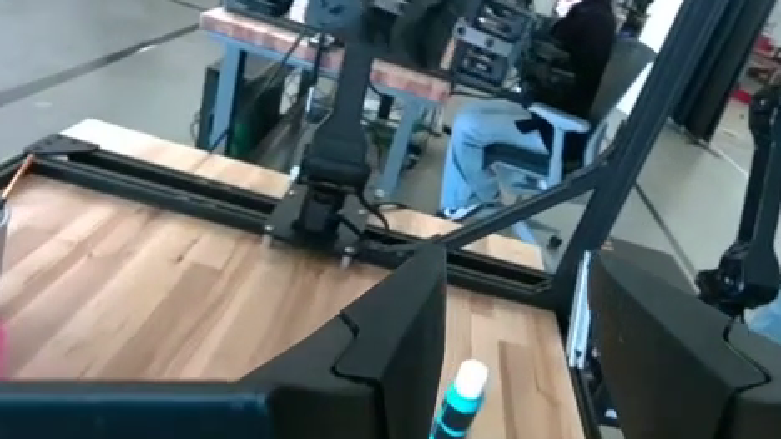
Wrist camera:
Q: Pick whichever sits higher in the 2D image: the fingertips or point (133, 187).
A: Point (133, 187).
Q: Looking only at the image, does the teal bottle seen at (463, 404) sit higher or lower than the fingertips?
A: Lower.
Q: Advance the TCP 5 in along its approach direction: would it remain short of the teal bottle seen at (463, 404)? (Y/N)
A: Y.
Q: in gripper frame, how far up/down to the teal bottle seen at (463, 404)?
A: Down 11.6 in.
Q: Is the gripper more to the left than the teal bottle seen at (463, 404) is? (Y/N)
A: N.
